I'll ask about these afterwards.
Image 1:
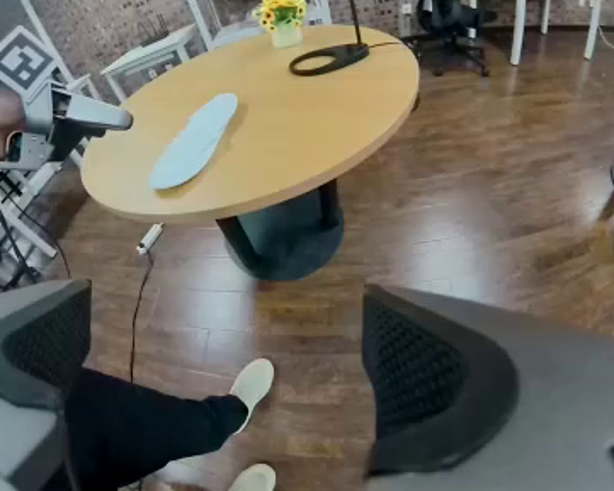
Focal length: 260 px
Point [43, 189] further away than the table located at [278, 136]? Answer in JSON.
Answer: {"answer": true}
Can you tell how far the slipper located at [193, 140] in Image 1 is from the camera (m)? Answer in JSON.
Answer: {"answer_m": 0.47}
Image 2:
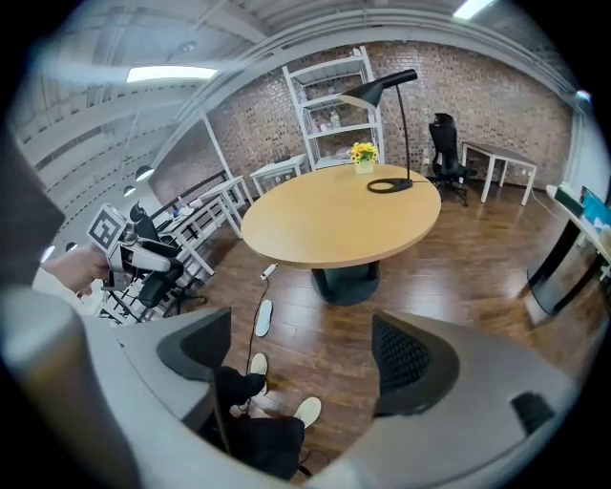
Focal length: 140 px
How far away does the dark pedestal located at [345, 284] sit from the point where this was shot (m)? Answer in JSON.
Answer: {"answer_m": 1.17}
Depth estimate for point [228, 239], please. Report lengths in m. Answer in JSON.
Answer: {"answer_m": 2.38}
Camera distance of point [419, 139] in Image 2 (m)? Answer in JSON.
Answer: {"answer_m": 1.80}
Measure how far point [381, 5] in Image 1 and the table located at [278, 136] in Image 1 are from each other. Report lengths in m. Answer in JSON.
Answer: {"answer_m": 2.79}
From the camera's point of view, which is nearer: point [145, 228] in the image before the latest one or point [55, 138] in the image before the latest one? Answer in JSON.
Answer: {"answer": "point [55, 138] in the image before the latest one"}
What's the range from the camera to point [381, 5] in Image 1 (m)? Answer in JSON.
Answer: {"answer_m": 1.94}
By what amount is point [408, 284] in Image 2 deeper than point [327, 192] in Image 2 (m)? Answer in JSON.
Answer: {"answer_m": 0.25}
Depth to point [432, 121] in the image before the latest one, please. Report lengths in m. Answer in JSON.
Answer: {"answer_m": 1.59}
